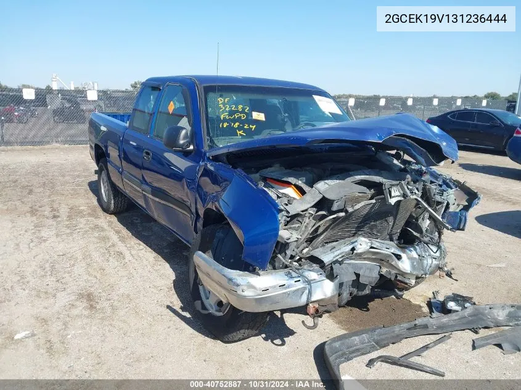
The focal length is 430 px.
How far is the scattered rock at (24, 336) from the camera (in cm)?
324.0
